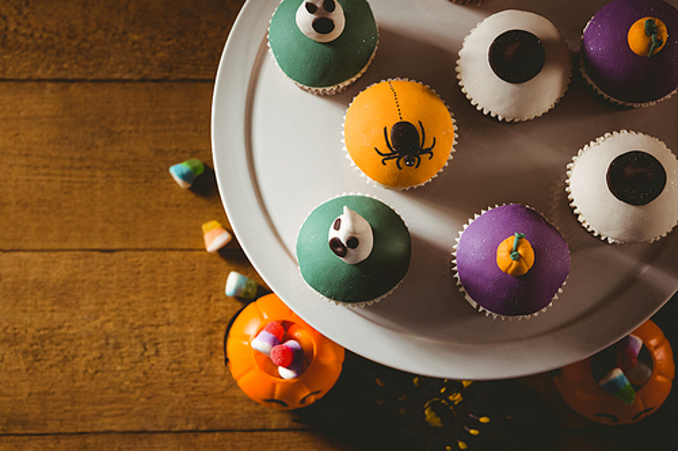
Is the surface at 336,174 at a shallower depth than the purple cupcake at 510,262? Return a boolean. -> false
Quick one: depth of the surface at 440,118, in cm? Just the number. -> 35.4
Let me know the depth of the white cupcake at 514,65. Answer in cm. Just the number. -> 34.8
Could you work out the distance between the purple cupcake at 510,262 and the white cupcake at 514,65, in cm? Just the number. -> 11.5
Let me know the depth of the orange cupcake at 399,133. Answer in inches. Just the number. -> 13.4
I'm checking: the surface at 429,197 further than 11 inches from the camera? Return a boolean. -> true
